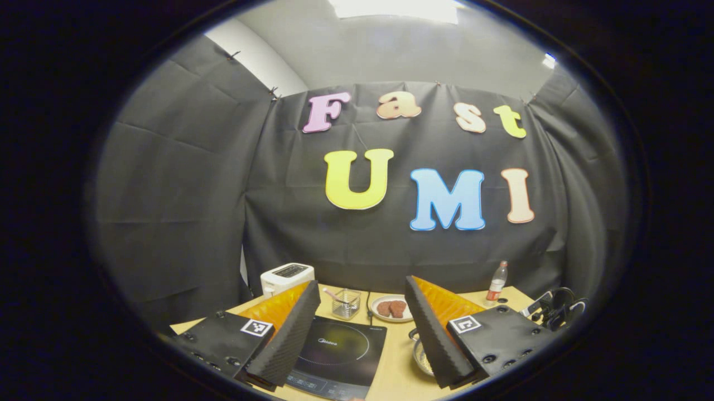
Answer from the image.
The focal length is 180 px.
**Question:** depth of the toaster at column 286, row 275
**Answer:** Its depth is about 22.5 in.

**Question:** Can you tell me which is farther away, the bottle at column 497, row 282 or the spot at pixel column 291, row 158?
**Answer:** The spot at pixel column 291, row 158 is the more distant one.

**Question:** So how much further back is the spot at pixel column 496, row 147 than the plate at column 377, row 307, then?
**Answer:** Roughly 3.9 in farther from the camera.

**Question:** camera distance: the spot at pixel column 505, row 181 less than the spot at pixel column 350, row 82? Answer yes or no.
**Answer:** Yes

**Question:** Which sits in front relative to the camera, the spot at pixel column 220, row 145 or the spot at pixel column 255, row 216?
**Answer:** The closer one is the spot at pixel column 220, row 145.

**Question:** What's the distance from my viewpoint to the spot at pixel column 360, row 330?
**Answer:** I'd say 15.4 in.

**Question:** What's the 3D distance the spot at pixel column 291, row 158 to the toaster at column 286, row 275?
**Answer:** It comes to 28.4 in.

